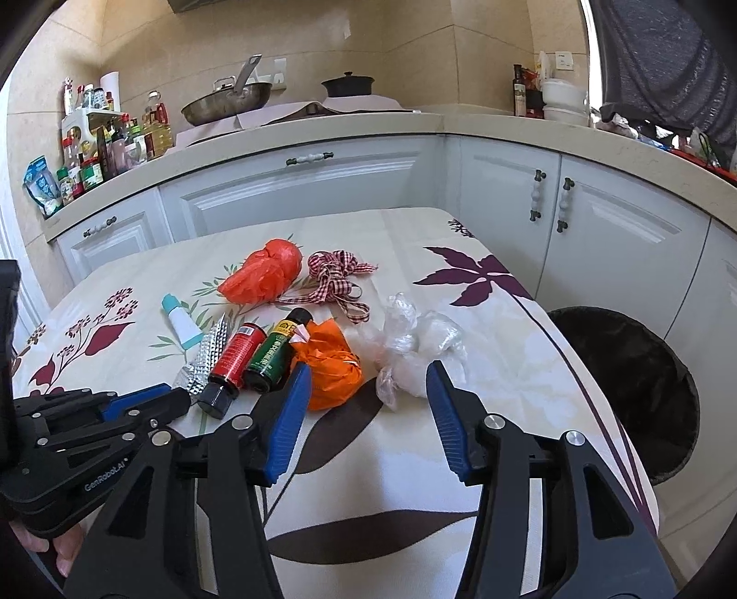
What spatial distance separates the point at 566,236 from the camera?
0.488m

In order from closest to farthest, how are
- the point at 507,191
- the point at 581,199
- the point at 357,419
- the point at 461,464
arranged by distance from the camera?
the point at 461,464 → the point at 357,419 → the point at 581,199 → the point at 507,191

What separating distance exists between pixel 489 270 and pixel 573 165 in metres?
0.385

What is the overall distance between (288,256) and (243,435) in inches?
8.02

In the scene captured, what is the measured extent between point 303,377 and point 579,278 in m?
0.607

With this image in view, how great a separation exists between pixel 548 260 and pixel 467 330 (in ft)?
1.625

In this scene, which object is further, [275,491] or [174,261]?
[174,261]

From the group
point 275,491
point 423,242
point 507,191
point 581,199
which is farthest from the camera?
point 507,191

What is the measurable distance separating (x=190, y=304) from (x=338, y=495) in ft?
0.801

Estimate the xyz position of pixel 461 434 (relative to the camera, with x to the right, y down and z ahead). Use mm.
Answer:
(27, 40, 74)

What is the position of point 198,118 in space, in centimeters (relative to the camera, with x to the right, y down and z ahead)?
(-53.3, -55.6, 63.4)

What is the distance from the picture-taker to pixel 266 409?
3.30 inches

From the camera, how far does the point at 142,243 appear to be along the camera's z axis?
54.4cm

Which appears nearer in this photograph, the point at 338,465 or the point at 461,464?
the point at 461,464

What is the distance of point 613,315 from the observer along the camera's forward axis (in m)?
0.296

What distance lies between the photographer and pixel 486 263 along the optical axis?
11.19 inches

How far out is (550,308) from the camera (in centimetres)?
58.5

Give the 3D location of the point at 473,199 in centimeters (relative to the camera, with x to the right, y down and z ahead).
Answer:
(29.2, -27.5, 73.2)

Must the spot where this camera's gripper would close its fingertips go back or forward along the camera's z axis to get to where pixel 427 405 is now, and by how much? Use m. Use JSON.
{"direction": "forward", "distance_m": 0.024}

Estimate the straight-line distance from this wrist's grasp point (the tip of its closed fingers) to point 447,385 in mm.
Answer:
41

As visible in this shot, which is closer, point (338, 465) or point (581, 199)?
point (338, 465)

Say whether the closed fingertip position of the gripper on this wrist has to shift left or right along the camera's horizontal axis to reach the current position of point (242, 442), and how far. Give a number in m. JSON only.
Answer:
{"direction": "left", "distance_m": 0.037}

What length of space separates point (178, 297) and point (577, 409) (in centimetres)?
38.3

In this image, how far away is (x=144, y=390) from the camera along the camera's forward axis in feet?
0.467

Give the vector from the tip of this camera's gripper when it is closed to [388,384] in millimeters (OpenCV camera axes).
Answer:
(9, 12, 23)

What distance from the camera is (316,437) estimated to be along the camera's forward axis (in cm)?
14.1

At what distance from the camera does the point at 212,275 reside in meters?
0.312
